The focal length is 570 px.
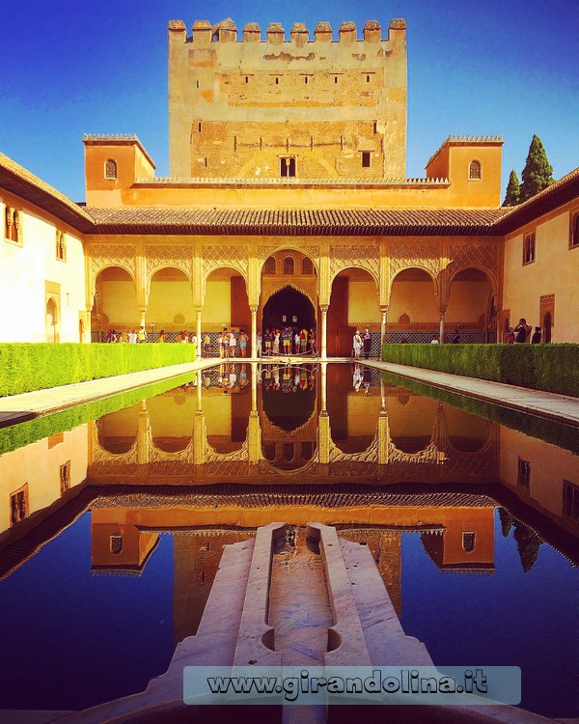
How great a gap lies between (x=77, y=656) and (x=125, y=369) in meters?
13.3

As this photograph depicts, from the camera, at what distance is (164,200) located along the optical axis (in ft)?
79.9

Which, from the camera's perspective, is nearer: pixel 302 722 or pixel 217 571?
pixel 302 722

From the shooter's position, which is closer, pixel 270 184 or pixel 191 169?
pixel 270 184

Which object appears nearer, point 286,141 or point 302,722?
point 302,722

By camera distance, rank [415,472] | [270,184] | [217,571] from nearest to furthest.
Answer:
[217,571]
[415,472]
[270,184]

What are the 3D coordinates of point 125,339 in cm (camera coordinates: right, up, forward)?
(-701, 97, 2438)

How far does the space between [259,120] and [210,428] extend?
27164mm

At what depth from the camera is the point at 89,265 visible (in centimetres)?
2191

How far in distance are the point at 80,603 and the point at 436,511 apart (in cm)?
198

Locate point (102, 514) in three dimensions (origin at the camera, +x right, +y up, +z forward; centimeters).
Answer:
(-107, -87, 328)

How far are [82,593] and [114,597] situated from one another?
0.15m

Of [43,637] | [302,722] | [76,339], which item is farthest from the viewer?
[76,339]

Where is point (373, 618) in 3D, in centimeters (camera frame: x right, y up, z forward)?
(28, -85, 188)

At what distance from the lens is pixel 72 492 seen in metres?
3.79

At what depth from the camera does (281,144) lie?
30.2 meters

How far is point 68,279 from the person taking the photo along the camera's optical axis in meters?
20.0

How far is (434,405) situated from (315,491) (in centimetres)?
539

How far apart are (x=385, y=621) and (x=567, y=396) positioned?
28.9 feet

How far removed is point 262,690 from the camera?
142 centimetres

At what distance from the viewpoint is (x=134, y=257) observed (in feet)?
72.6

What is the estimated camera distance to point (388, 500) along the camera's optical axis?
3500 mm

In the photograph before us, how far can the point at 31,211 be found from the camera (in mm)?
16609
